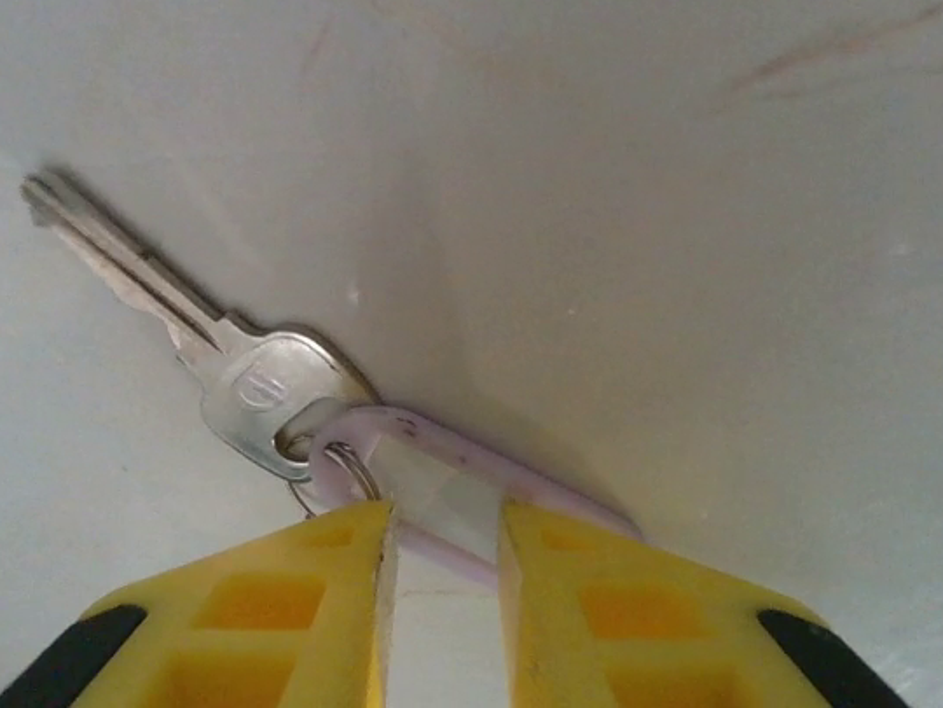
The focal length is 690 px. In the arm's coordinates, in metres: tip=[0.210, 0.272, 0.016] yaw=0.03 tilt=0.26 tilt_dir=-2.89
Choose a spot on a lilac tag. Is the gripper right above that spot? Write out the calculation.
Lilac tag: pixel (460, 455)
Spot straight below the gripper: (450, 527)
Error right in the image ≈ 0.000 m
Error up in the image ≈ 0.013 m
Image right, in the arm's axes = (cos(yaw), sin(yaw)) = (cos(0.03), sin(0.03)) = (1.000, 0.030)
Image up, in the arm's axes = (-sin(yaw), cos(yaw)) = (-0.030, 1.000)
Move = error right * image right + error up * image up = 0.000 * (1.000, 0.030) + 0.013 * (-0.030, 1.000) = (0.000, 0.013) m
Goal = tip + move = (0.210, 0.272) + (0.000, 0.013) = (0.210, 0.285) m
Length of the move = sqrt(0.000^2 + 0.013^2) = 0.013 m
Lined up (within 0.02 m)? 0.013 < 0.02, so yes
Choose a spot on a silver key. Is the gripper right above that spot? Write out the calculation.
Silver key: pixel (271, 394)
Spot straight below the gripper: (450, 527)
Error right in the image ≈ -0.025 m
Error up in the image ≈ 0.018 m
Image right, in the arm's axes = (cos(yaw), sin(yaw)) = (cos(0.03), sin(0.03)) = (1.000, 0.030)
Image up, in the arm's axes = (-sin(yaw), cos(yaw)) = (-0.030, 1.000)
Move = error right * image right + error up * image up = -0.025 * (1.000, 0.030) + 0.018 * (-0.030, 1.000) = (-0.026, 0.017) m
Goal = tip + move = (0.210, 0.272) + (-0.026, 0.017) = (0.184, 0.289) m
Length of the move = sqrt((-0.026)^2 + 0.017^2) = 0.031 m
Lined up (within 0.02 m)? 0.031 >= 0.02, so no
